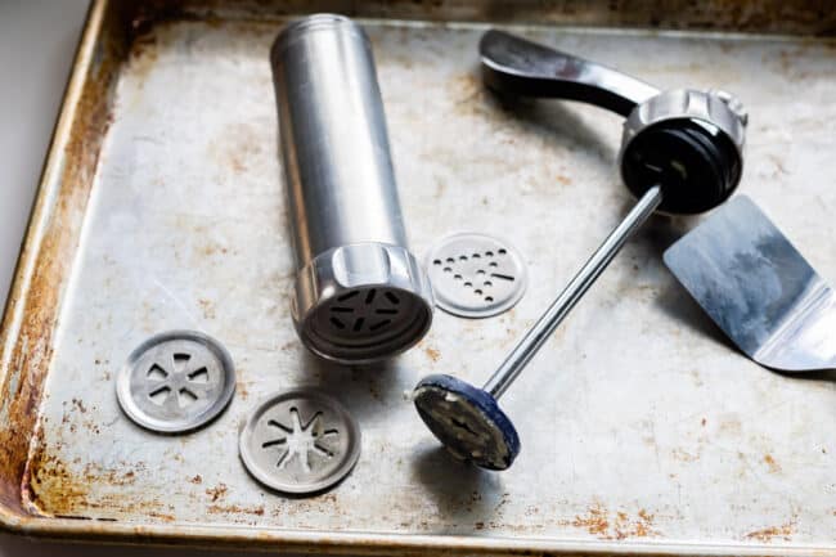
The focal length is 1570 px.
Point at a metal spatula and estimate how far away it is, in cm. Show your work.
Position in the image: (758, 288)
Edges: (700, 225), (831, 368)
Span in the image = √((831 - 700)² + (368 - 225)²) = 194 px
Real span ≈ 8.6 cm
Depth = focal length · real span / span in the image = 1570 · 8.6 / 194 = 69.6 cm
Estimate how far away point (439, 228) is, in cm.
73.0
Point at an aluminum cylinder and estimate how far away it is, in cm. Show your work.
Position in the image: (342, 197)
Edges: (314, 17), (371, 359)
Span in the image = √((371 - 314)² + (359 - 17)²) = 347 px
Real span ≈ 14.9 cm
Depth = focal length · real span / span in the image = 1570 · 14.9 / 347 = 67.4 cm
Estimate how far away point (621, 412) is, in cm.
67.2
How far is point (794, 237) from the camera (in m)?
0.728
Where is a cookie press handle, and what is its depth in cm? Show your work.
Position in the image: (556, 75)
Edges: (480, 54), (657, 94)
Span in the image = √((657 - 480)² + (94 - 54)²) = 181 px
Real span ≈ 8.8 cm
Depth = focal length · real span / span in the image = 1570 · 8.8 / 181 = 76.3 cm
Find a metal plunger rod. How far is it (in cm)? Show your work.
Position in the image: (572, 293)
Edges: (490, 394), (660, 188)
Span in the image = √((660 - 490)² + (394 - 188)²) = 267 px
Real span ≈ 11.4 cm
Depth = focal length · real span / span in the image = 1570 · 11.4 / 267 = 67.0 cm
